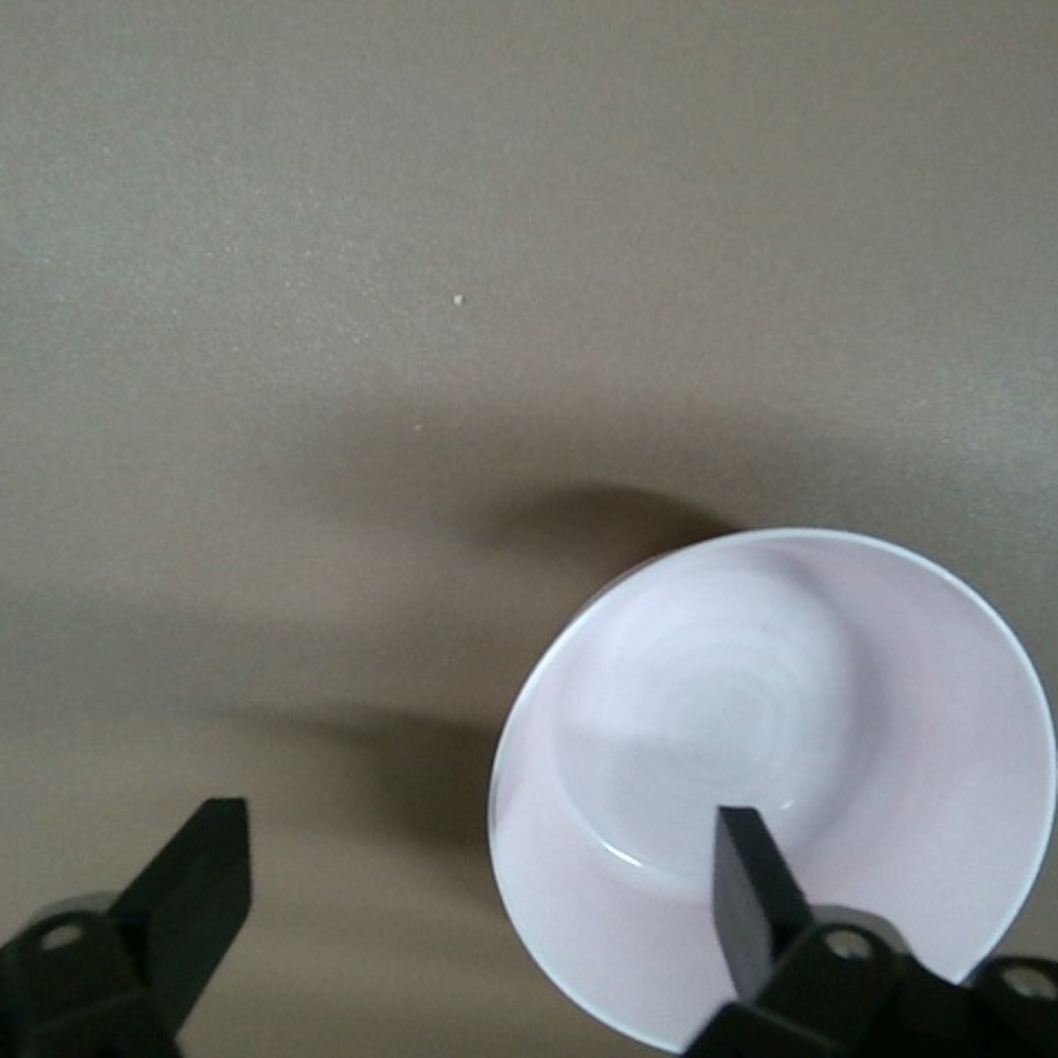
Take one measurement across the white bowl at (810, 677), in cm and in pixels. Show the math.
True size ≈ 12.4 cm
Opposite edges: (490, 844), (1045, 709)
Size in pixels = √((1045 − 490)² + (844 − 709)²) = 571 px
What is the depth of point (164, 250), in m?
0.191
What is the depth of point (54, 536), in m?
0.200
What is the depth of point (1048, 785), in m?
0.187
